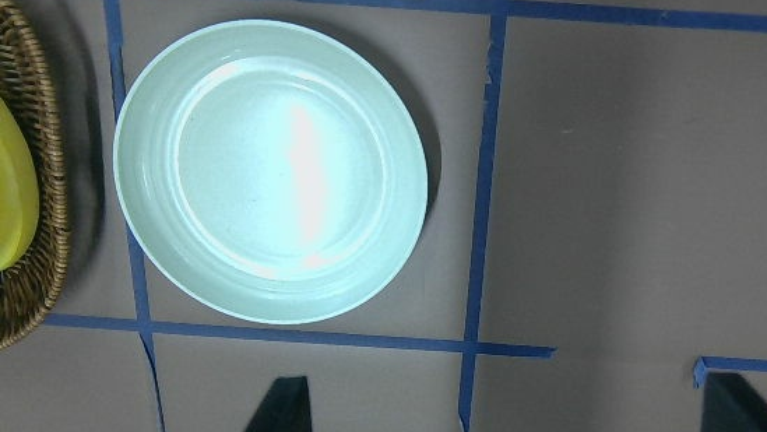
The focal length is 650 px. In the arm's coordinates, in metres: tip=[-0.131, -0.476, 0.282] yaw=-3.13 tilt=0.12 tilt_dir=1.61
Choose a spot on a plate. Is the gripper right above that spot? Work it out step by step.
Plate: at (271, 185)
Going straight down, the gripper lands at: (483, 152)
Gap right in the picture ≈ -0.138 m
Gap up in the picture ≈ -0.019 m
Picture right, in the arm's axes = (cos(yaw), sin(yaw)) = (cos(-3.13), sin(-3.13)) = (-1.000, -0.012)
Picture up, in the arm's axes = (-sin(yaw), cos(yaw)) = (0.012, -1.000)
Move = gap right · picture right + gap up · picture up = -0.138 · (-1.000, -0.012) + (-0.019) · (0.012, -1.000) = (0.138, 0.021) m
New position = tip + move = (-0.131, -0.476) + (0.138, 0.021) = (0.007, -0.455) m
Distance to move = √(0.138² + 0.021²) = 0.140 m
Lined up (within 0.02 m)? 0.140 ≥ 0.02, so no
